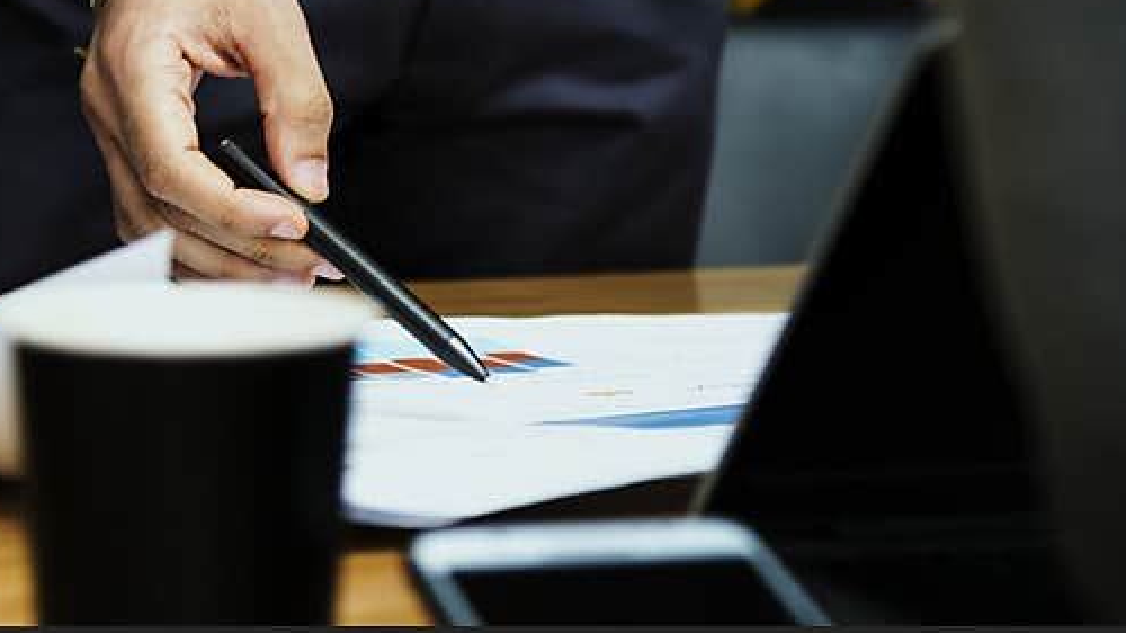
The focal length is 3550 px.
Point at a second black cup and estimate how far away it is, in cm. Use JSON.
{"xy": [185, 451], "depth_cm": 72.5}
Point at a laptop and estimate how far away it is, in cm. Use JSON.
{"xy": [897, 406], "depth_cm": 92.2}
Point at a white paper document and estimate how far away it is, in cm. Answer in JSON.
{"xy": [395, 402], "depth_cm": 114.3}
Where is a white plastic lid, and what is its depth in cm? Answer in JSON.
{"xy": [183, 318], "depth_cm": 73.6}
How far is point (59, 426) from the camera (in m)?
0.73
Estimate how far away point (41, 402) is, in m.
0.73
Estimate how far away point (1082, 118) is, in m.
0.64
